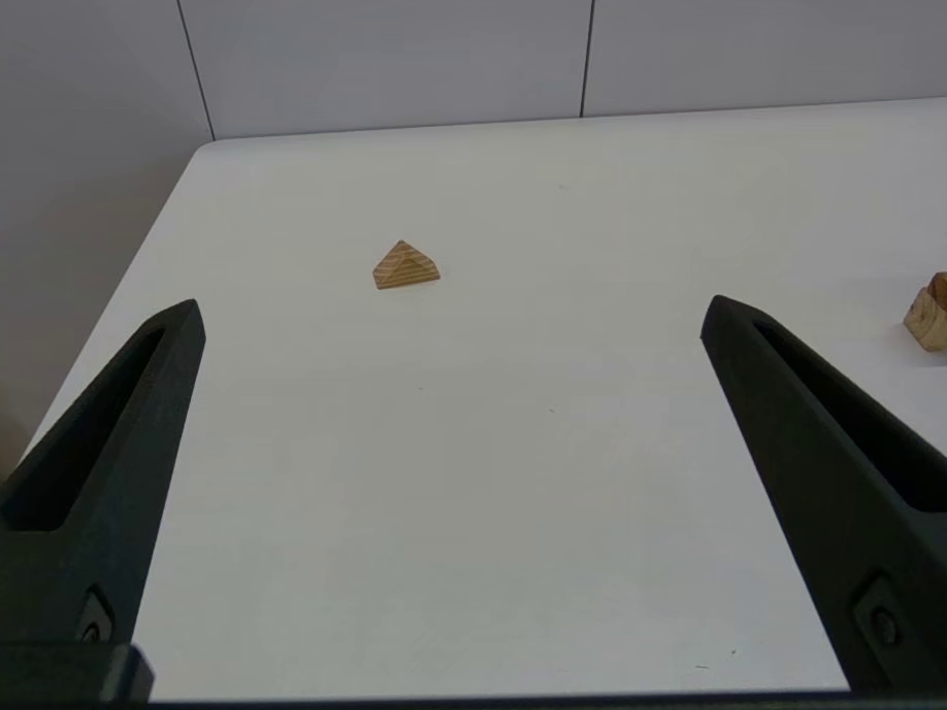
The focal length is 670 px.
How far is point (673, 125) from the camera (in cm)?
68.6
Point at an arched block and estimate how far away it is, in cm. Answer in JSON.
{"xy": [937, 328], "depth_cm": 40.3}
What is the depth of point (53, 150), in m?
0.735
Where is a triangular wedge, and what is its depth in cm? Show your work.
Location: (405, 266)
Endpoints: (374, 268), (430, 258)
Size in pixels = √((430 − 374)² + (268 − 258)²) = 57 px
Real size ≈ 4.3 cm
Depth = focal length × real size / size in pixels = 670 × 4.3 / 57 = 50.5 cm
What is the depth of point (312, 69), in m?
0.679
